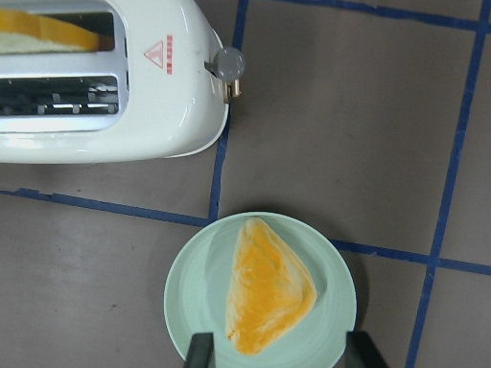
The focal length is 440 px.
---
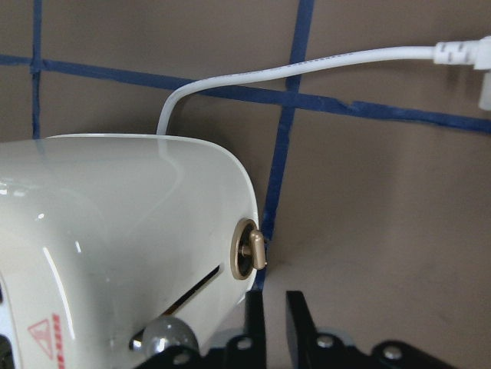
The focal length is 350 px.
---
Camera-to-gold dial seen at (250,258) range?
22.8 cm.
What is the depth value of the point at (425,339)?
24.2 cm.
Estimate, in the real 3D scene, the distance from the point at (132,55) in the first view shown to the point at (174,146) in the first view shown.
6.7 cm.
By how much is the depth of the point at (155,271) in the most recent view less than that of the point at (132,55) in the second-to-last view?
15.2 cm.
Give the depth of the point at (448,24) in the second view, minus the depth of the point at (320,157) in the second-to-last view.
-25.8 cm.
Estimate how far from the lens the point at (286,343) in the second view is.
28.2 cm.
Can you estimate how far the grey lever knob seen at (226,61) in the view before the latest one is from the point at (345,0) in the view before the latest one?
19.2 cm.
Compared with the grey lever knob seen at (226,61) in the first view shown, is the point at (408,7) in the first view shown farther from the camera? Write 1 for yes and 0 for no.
1
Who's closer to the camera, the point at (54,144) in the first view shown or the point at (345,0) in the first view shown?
The point at (54,144) in the first view shown.
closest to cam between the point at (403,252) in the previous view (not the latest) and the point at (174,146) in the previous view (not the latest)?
The point at (174,146) in the previous view (not the latest).
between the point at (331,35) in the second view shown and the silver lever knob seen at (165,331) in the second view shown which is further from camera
The point at (331,35) in the second view shown.
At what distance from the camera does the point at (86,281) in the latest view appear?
12.4 cm.
